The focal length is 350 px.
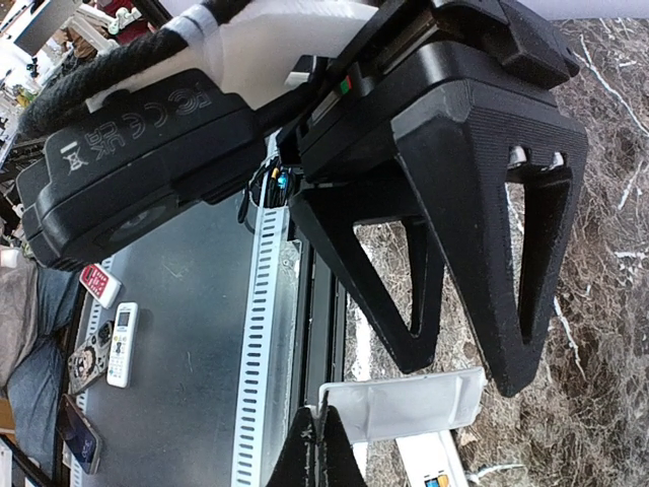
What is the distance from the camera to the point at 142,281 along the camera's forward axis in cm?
51.9

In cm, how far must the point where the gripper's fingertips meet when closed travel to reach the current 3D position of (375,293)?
4.8

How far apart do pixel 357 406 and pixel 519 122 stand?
3.46 inches

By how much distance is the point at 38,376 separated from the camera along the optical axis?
25.83 inches

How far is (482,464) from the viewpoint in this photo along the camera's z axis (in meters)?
0.25

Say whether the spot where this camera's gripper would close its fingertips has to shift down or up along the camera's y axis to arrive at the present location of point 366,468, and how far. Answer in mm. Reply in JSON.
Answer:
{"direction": "down", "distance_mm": 167}

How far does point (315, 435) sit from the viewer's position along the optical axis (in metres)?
0.08

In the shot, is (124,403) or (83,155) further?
(124,403)

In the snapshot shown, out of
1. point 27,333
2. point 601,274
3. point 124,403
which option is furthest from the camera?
point 27,333

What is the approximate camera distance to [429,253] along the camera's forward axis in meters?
0.13

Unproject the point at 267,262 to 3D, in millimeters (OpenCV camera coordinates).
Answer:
(-60, 22, 432)

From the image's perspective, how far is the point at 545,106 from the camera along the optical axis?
70mm

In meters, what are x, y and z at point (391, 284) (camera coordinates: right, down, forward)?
(0.081, 0.042, 0.358)

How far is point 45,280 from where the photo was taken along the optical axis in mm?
707

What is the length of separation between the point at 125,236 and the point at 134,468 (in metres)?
0.49

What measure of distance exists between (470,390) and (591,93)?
47.1 cm

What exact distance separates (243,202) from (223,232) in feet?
0.17

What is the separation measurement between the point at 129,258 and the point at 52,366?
499 mm

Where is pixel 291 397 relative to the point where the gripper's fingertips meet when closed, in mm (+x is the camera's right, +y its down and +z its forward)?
(-26, 112, 255)

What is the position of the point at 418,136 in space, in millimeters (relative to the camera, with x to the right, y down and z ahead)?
(21, -22, 66)

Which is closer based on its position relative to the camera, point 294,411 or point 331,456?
point 331,456

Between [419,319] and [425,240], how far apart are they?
3.2cm

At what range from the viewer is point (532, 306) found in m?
0.08

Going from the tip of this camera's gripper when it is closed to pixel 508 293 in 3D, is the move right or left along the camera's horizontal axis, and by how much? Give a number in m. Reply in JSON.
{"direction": "right", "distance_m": 0.045}

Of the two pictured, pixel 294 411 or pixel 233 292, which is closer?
pixel 294 411

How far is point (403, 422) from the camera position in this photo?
10.1 centimetres

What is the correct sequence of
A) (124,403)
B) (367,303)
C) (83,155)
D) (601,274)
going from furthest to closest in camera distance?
(124,403)
(601,274)
(367,303)
(83,155)
